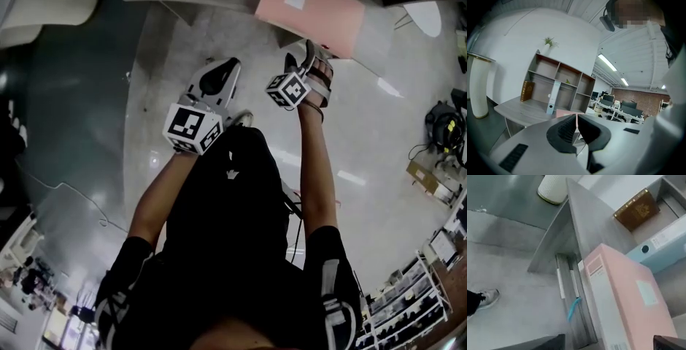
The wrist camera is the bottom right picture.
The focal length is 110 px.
Input: does the camera sit more than 760 mm from the desk located at (591, 222)
Output: Nope.
Input: Which is at less depth: the surface at (534, 251) or the surface at (681, 317)?
Output: The surface at (681, 317).
Input: Range to the surface at (680, 230)?
Output: Around 241 mm.
Input: Estimate the camera's range to the surface at (612, 188).
Output: Around 917 mm.
Input: So how far is the desk located at (591, 222) from the surface at (628, 213)?
Output: Around 325 mm.
Input: What's the depth of the surface at (640, 253) in this frame?
Output: Around 340 mm.
Input: As seen in the photo, which lies farther from the camera: the surface at (628, 213) or the surface at (536, 225)?
Output: The surface at (536, 225).
